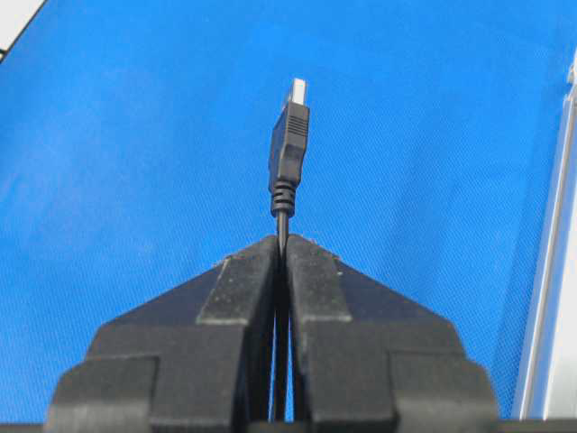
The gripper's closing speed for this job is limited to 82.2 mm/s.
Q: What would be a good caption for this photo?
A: A black gripper holds a small cable plug above a blue surface.
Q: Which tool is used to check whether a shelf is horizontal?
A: A spirit level.
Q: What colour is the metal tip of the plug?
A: The tip is silver.
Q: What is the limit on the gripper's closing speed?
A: The closing speed is limited to 82.2 mm/s.
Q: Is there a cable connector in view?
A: Yes, there is.
Q: Quick one: depth of the spot at 124,238?
A: 24.0 centimetres
Q: I need to know which of the plug at pixel 290,136 and the frame bar at pixel 551,298 is farther from the camera.
A: The frame bar
